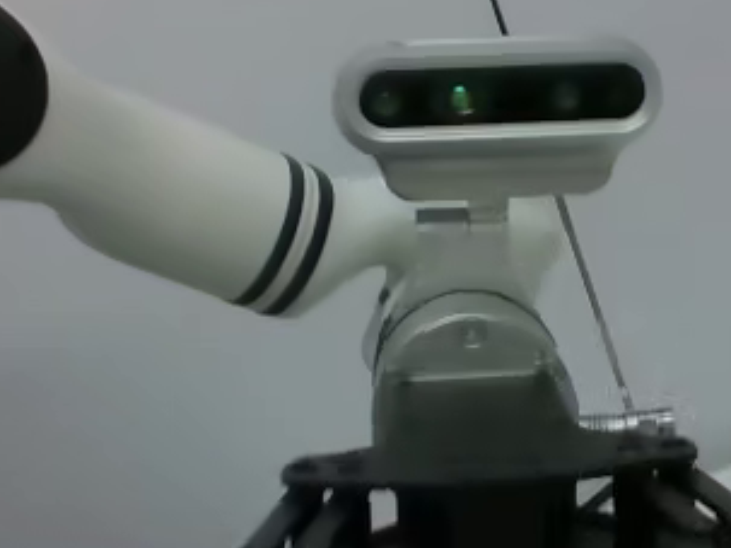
Question: Distance, the surface at (x=196, y=447) to the surface at (x=15, y=411), in centimeters? Tell me briefly.
Answer: The 3D distance between the surface at (x=196, y=447) and the surface at (x=15, y=411) comes to 10.3 cm.

Question: If I'm looking through this camera, how far away is the surface at (x=621, y=208), in centimeters? Tell me briefly.
Answer: The camera is separated from the surface at (x=621, y=208) by 84.8 cm.

Question: Measure the surface at (x=196, y=399) to the surface at (x=138, y=73), straight line. [centimeters] Tell me briefly.
Answer: A string stretched from the surface at (x=196, y=399) to the surface at (x=138, y=73) would measure 18.7 cm.

